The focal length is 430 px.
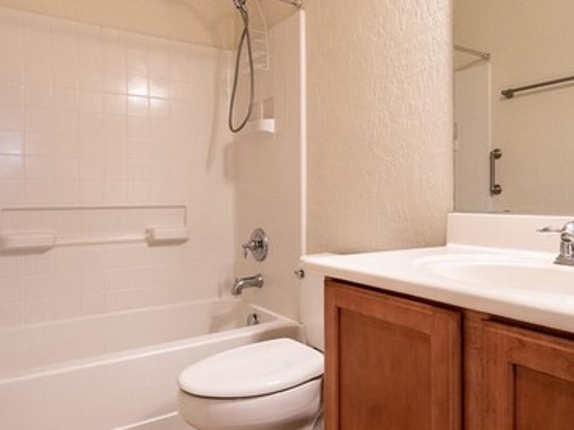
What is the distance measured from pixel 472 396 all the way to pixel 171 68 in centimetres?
210

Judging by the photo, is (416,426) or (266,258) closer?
(416,426)

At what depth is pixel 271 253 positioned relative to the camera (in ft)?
6.81

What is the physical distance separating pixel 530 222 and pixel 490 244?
0.12 meters

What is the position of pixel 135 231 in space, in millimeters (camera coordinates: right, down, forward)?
(-760, 79, 2201)

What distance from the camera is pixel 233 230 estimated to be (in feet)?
8.08

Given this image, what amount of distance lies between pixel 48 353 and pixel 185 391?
3.62ft

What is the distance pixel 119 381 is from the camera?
1570 mm

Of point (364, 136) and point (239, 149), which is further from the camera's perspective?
point (239, 149)

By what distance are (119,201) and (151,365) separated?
0.88m

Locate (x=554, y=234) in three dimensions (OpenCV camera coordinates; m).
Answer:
(0.64, 0.05, 0.99)

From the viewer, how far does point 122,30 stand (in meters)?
2.12

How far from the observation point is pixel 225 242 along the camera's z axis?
2.44m

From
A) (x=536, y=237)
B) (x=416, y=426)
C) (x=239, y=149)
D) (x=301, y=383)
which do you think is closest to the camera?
(x=416, y=426)

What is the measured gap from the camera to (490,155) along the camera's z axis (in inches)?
46.0

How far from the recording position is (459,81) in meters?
1.22

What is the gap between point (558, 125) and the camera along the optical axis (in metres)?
1.03

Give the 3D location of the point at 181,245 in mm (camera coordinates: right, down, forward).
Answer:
(-556, 159, 2309)

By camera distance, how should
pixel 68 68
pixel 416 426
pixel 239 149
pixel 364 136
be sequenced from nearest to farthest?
pixel 416 426 → pixel 364 136 → pixel 68 68 → pixel 239 149

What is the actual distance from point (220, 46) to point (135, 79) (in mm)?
528

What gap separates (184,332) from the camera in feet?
7.54

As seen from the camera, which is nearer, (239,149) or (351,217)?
(351,217)

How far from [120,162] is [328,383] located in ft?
5.31
